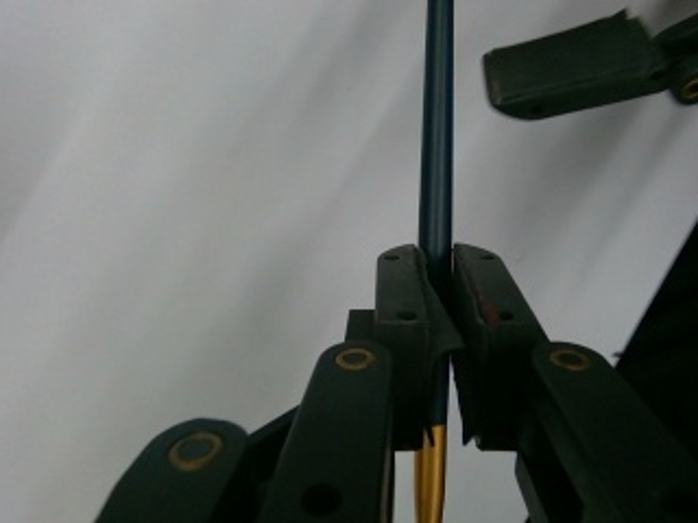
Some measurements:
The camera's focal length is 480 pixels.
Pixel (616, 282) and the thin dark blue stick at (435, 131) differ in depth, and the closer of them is the thin dark blue stick at (435, 131).
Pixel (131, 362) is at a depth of 7 in.
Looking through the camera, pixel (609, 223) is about 7 in away.
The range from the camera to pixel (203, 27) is 7 in.
